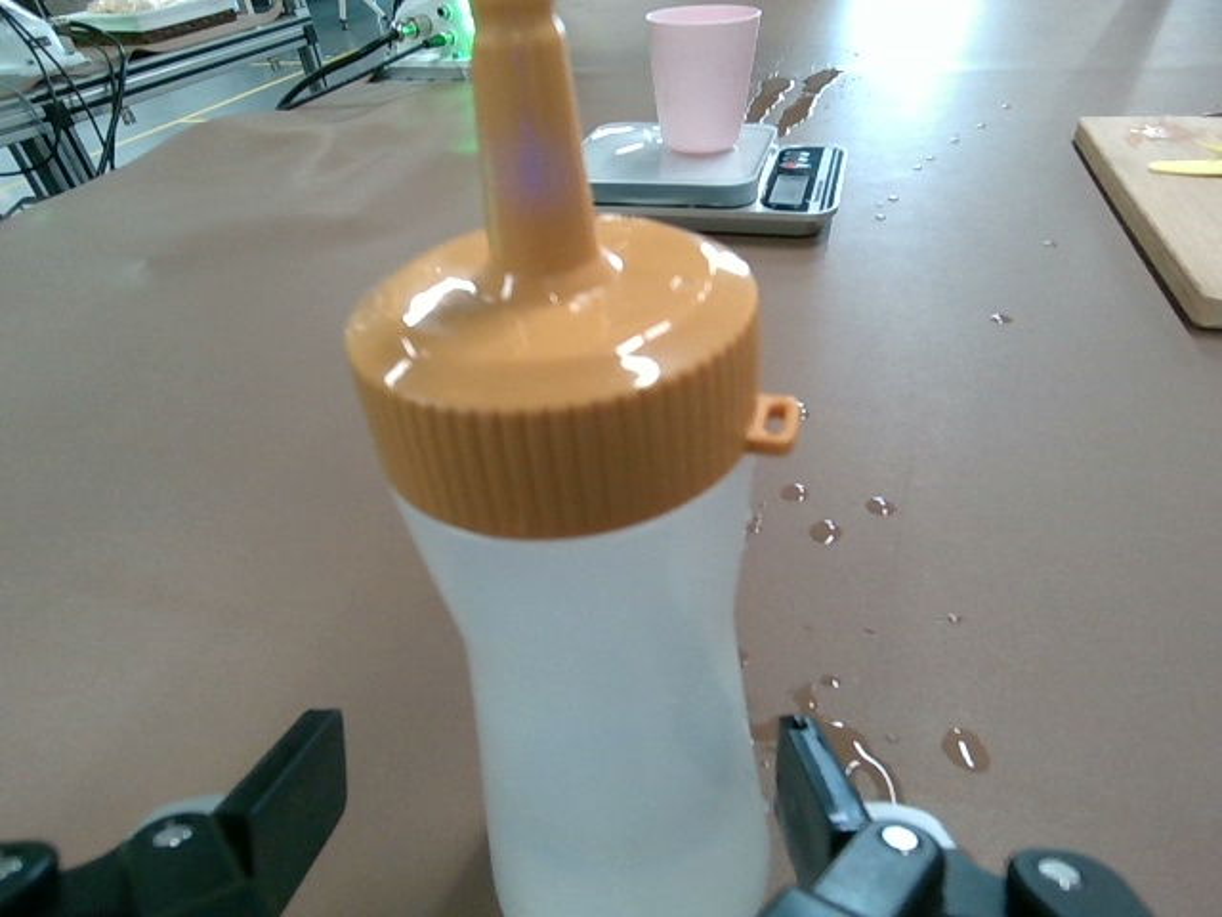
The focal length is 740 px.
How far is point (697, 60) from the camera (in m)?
0.47
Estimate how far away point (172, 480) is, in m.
0.33
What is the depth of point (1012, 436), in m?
0.31
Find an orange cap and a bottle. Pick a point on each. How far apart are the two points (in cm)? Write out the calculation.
Orange cap: pixel (558, 363), depth ≈ 7.3 cm
Bottle: pixel (569, 415), depth ≈ 7.3 cm
Difference across the image ≈ 0.5 cm
Depth difference = 7.3 - 7.3 = 0.0 cm
Total distance = √(difference across the image² + depth difference²) = √(0.5² + 0.0²) = 0.5 cm
